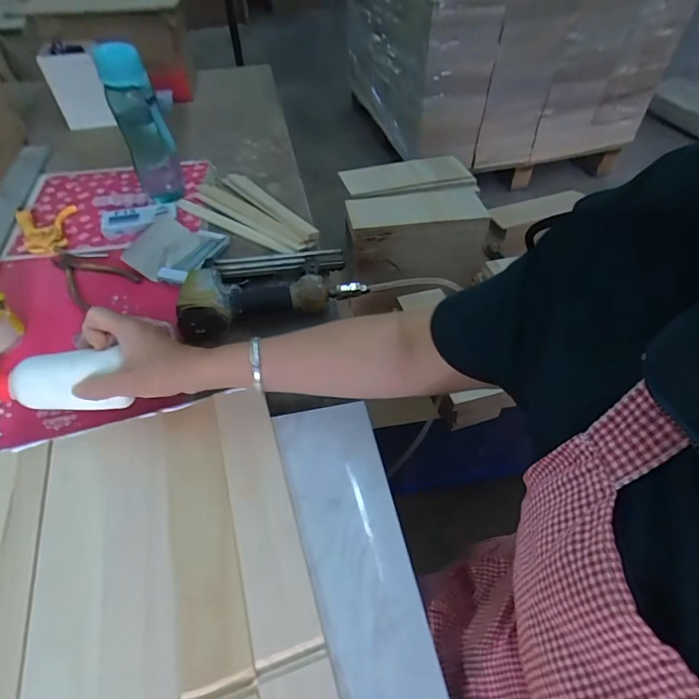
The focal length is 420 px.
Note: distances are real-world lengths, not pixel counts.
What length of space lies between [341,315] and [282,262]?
26.8cm

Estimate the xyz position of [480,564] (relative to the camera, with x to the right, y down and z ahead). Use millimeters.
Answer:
(138, 226, 442)

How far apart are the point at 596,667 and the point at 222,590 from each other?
11.53 inches

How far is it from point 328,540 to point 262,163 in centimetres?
78.8

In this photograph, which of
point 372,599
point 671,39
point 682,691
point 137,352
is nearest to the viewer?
point 682,691

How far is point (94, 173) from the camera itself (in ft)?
2.873

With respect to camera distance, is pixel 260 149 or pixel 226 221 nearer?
pixel 226 221

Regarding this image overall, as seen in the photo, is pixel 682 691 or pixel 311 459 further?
pixel 311 459

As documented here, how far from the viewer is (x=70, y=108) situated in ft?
3.374

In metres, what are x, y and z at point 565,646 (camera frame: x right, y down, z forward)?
(0.107, 0.148, 0.209)

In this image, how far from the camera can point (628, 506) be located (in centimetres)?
20.4

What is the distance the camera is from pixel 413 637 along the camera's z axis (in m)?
0.348

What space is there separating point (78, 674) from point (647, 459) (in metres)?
0.433

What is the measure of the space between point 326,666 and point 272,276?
1.587 ft

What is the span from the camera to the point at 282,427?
47.0 cm

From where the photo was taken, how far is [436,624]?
0.412m

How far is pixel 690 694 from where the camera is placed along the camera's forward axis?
6.40 inches

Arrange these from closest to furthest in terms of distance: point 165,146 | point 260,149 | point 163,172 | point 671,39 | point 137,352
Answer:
point 137,352 < point 165,146 < point 163,172 < point 260,149 < point 671,39

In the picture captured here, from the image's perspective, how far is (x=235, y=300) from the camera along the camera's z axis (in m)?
0.560

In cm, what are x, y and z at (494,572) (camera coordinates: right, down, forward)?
(14.6, 22.5, 42.4)

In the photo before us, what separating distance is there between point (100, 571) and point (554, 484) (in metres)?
0.389

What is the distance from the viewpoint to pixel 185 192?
2.732 feet

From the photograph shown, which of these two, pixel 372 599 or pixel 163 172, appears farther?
pixel 163 172
